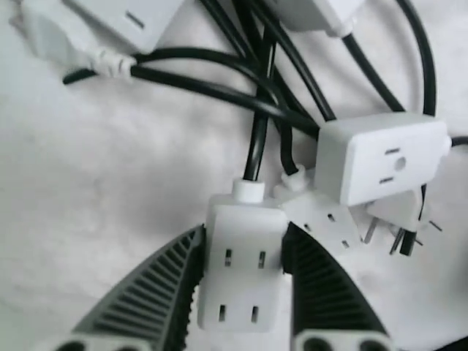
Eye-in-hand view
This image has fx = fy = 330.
How wide does the hand have to open to take the white outlet socket? Reply in plain English. Answer: 0.027 metres
Depth of the white outlet socket from the viewer? Reply in plain English. Answer: About 0.121 metres from the camera.
